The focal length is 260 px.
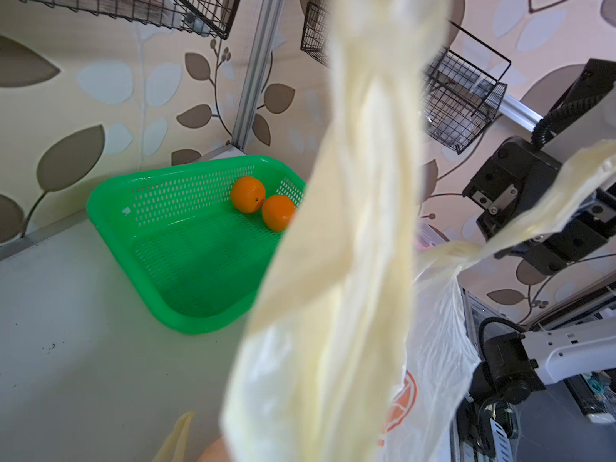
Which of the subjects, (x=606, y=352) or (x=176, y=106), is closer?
(x=606, y=352)

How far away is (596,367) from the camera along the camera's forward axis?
1.224 ft

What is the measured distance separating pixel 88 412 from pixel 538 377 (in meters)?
0.634

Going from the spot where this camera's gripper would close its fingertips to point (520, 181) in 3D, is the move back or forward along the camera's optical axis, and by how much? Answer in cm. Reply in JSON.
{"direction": "forward", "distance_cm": 11.7}

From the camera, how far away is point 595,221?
0.204 m

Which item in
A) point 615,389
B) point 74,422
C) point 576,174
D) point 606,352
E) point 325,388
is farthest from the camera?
point 615,389

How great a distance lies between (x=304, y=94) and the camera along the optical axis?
67.6 centimetres

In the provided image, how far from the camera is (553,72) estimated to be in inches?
18.47

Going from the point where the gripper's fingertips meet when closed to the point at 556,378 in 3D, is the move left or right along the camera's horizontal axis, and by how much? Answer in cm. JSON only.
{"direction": "right", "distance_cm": 39.8}

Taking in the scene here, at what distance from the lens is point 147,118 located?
0.477 m

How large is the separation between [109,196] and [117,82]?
16.4cm

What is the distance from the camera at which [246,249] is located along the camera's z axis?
518 mm

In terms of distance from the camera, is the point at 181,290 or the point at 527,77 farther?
the point at 527,77

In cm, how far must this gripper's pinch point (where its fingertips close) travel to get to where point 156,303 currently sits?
29.6

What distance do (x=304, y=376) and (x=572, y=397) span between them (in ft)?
3.081

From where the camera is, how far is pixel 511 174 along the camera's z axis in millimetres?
218

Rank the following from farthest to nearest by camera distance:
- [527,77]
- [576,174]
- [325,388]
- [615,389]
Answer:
[615,389] > [527,77] > [576,174] > [325,388]

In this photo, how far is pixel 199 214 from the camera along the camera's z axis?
0.523 metres

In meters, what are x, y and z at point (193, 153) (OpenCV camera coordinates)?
(-0.284, -0.181, 0.654)

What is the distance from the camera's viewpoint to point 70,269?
0.374 meters

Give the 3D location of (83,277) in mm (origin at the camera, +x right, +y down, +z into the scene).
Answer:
(-316, 61, 375)

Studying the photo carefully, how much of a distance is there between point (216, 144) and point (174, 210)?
0.310 meters

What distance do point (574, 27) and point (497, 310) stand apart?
0.650 metres

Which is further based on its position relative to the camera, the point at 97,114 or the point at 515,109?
the point at 515,109

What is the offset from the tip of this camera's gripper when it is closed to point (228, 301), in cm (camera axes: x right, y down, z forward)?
(-13.4, 5.9, 33.8)

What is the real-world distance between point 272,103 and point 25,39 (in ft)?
1.648

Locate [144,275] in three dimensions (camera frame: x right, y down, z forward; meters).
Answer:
(-0.205, 0.053, 0.333)
